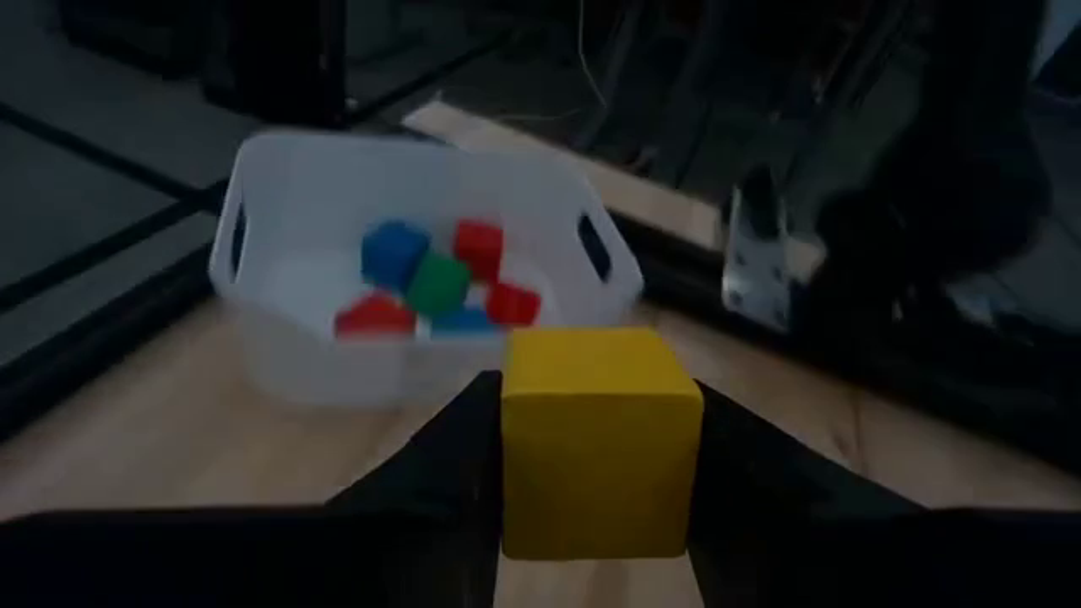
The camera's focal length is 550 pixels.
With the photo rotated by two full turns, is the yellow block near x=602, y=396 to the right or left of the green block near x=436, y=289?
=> Right.
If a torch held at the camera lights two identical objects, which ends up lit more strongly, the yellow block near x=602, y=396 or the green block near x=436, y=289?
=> The yellow block.
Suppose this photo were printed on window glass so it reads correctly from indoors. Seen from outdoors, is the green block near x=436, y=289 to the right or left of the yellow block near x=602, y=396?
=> Right.
